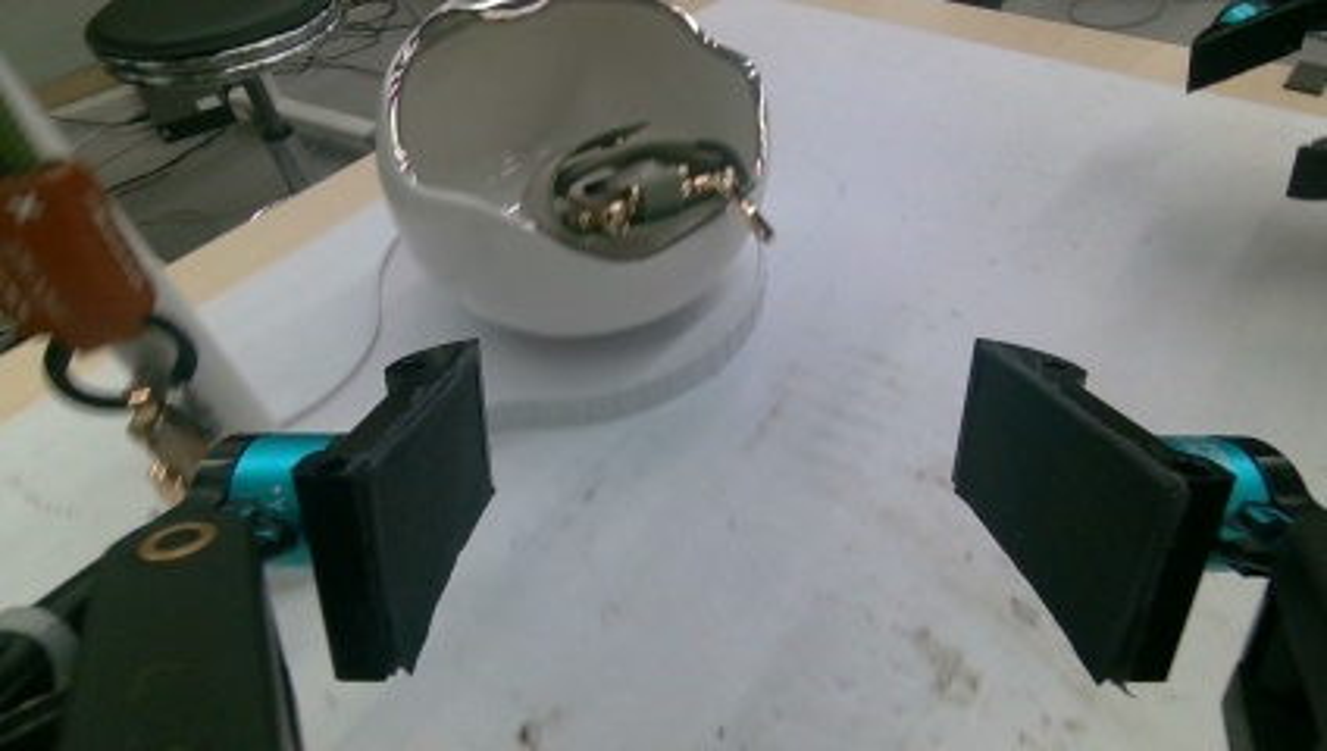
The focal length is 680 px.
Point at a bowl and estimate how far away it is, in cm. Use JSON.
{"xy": [517, 248], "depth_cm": 19.9}
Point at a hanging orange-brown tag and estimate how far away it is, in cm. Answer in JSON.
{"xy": [61, 248], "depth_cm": 13.4}
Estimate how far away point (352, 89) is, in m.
1.75
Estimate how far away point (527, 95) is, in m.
0.26
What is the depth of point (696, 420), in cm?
25.1
